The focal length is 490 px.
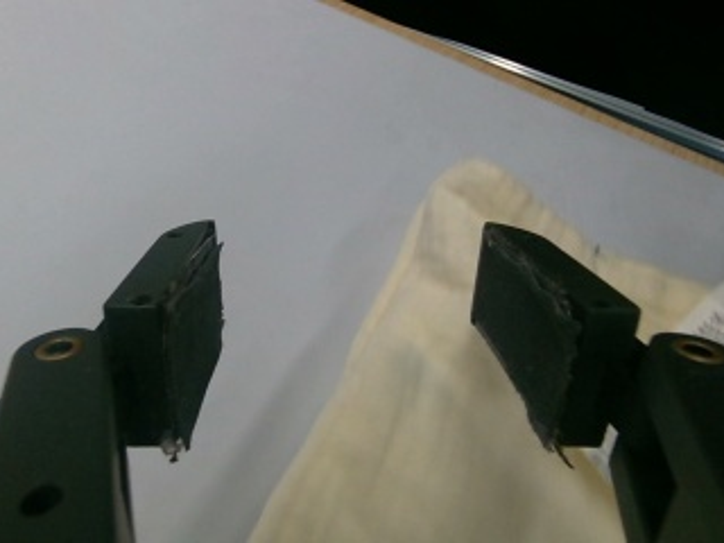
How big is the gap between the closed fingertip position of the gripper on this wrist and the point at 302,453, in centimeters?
5.8

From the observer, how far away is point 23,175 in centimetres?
18.6

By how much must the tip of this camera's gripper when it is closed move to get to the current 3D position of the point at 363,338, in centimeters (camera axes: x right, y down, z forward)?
(0.0, 1.6, 5.3)

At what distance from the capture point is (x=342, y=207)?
0.642 ft

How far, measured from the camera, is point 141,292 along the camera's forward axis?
7.4 cm

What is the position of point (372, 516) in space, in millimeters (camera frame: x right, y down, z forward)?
(3, 68, 137)

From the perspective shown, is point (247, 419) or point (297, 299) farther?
point (297, 299)

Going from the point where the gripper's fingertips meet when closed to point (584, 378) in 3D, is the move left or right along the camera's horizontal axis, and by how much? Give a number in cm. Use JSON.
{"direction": "right", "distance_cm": 3.4}

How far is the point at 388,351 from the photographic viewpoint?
6.46 inches

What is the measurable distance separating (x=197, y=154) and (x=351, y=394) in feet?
0.395

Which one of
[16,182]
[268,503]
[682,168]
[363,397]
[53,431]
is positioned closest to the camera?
[53,431]

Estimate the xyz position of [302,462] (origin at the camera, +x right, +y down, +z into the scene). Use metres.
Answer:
(-0.018, 0.056, 0.142)

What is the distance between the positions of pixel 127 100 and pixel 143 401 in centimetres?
18.8

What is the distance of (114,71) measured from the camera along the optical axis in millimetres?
226

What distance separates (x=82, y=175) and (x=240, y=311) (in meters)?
0.093

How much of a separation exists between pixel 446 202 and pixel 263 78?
0.364ft

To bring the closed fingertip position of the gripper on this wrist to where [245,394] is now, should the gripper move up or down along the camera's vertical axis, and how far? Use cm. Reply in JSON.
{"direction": "down", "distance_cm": 3.2}

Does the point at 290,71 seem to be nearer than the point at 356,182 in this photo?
No

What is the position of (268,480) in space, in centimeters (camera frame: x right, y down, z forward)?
(-2.7, 6.0, 13.7)

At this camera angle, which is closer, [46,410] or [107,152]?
[46,410]

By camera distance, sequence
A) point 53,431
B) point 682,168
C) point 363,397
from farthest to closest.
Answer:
point 682,168 > point 363,397 > point 53,431

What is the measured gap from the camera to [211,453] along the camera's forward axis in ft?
0.456

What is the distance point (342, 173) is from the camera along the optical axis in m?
0.206

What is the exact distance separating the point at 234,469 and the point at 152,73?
0.190m

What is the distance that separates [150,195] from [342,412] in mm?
114

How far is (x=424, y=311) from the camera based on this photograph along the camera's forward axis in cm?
17.4

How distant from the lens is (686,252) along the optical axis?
8.10 inches
